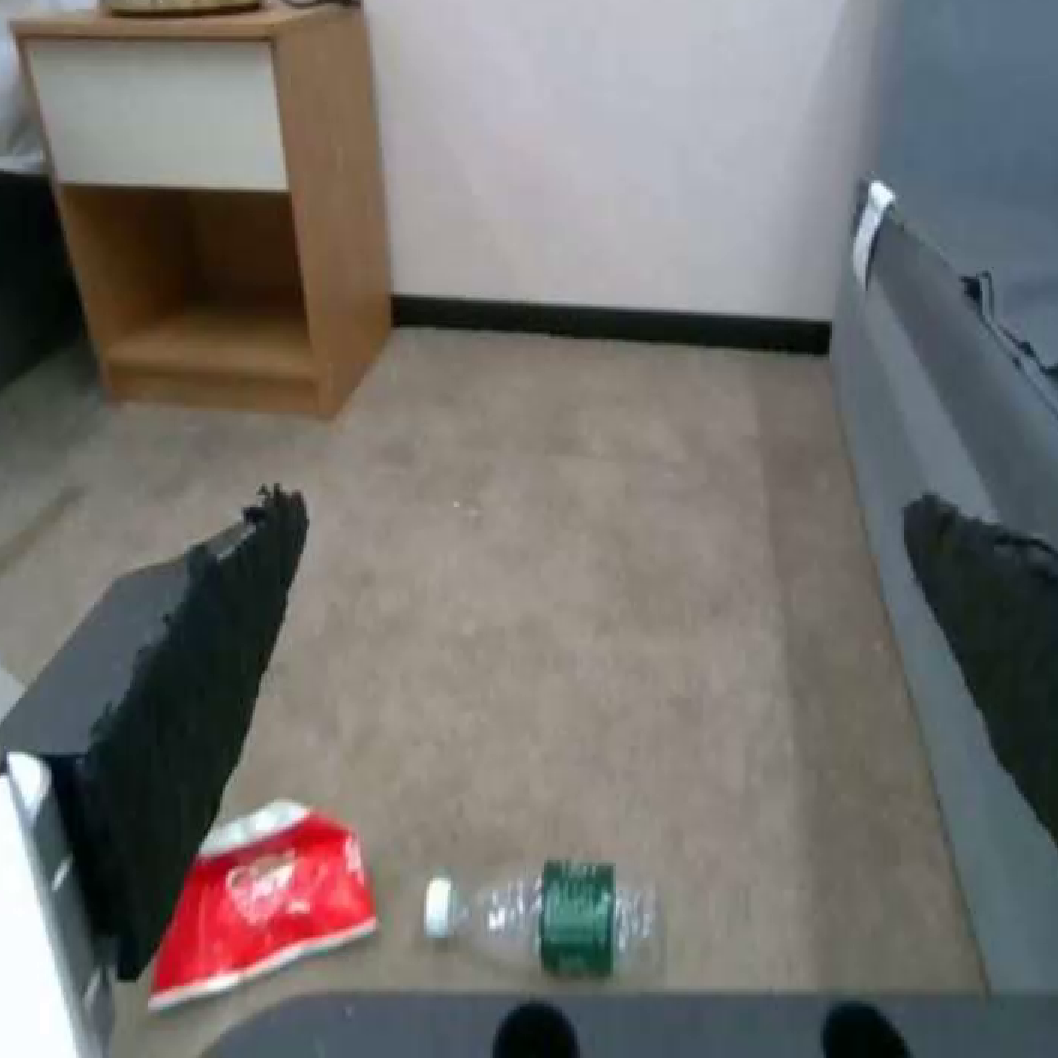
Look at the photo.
Q: distance between the red-and-white snack packet @ (276, 895) and the green label @ (576, 913)? (Unit: cm)
Answer:
24 centimetres
I'd like to know the width of the green label. (Unit: cm)
Answer:
5 centimetres
